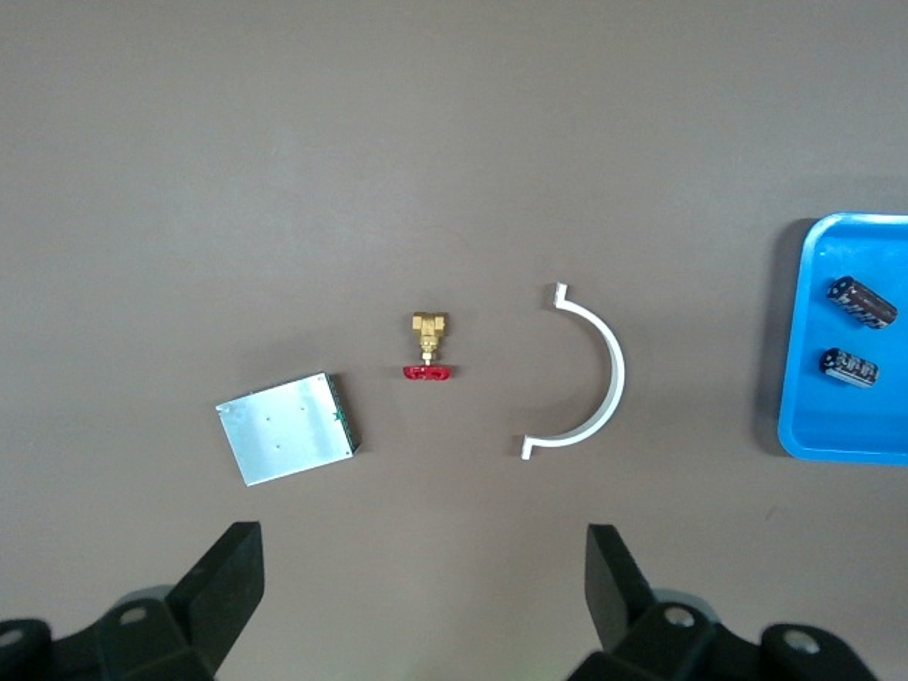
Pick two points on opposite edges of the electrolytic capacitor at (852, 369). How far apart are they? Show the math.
True span ≈ 5.8 cm
Opposite edges: (821, 356), (875, 379)
Span in the image = √((875 − 821)² + (379 − 356)²) = 59 px
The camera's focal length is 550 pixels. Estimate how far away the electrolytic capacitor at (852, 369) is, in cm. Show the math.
Depth = focal length × true span ÷ span in the image = 550 × 5.8 ÷ 59 = 54.1 cm
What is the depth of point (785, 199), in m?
0.58
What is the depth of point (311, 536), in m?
0.66
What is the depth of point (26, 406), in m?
0.65
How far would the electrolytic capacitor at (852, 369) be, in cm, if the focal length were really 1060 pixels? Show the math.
Depth = focal length × true span ÷ span in the image = 1060 × 5.8 ÷ 59 = 104.2 cm
